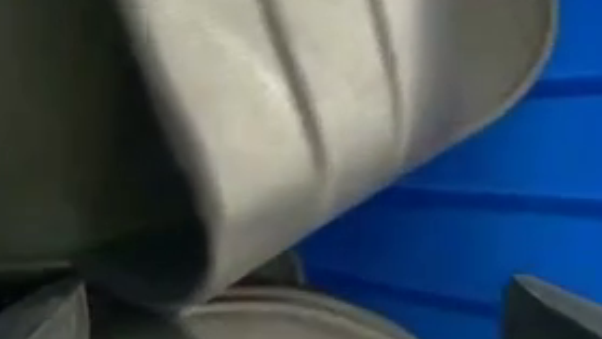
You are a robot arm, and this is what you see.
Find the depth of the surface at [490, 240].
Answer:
Looks like 8.1 in.
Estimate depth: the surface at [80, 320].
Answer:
Maybe 3.8 in.
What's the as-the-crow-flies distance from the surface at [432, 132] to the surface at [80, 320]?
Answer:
~3.5 in
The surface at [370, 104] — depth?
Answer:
About 5.3 in from the camera.
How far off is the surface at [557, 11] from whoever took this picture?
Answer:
Roughly 7.4 in from the viewpoint.
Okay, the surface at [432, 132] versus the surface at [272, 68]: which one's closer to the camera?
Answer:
Should be the surface at [272, 68].
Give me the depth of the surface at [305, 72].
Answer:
4.8 in or so.
